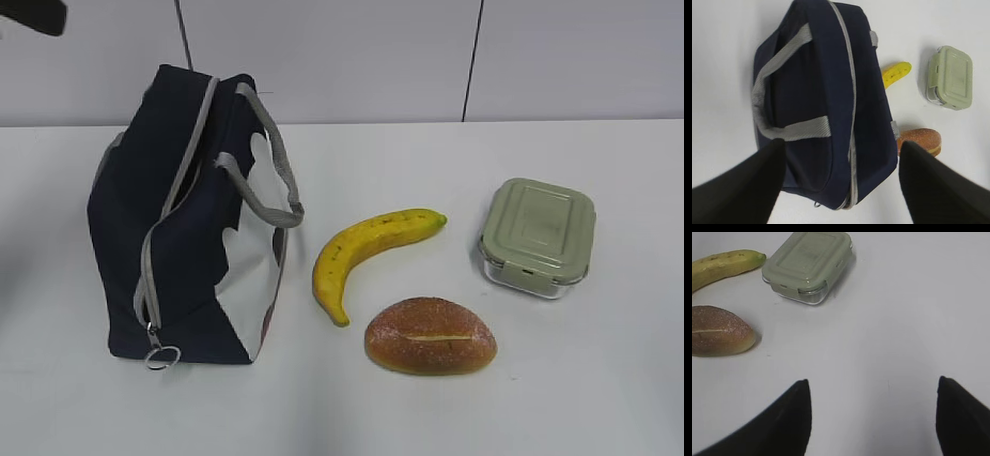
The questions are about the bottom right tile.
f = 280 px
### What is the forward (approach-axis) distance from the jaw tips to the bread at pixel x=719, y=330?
240 mm

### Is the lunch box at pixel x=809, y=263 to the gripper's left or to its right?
left

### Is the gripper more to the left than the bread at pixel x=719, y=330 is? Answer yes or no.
no

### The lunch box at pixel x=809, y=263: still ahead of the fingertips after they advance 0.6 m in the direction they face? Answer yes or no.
no

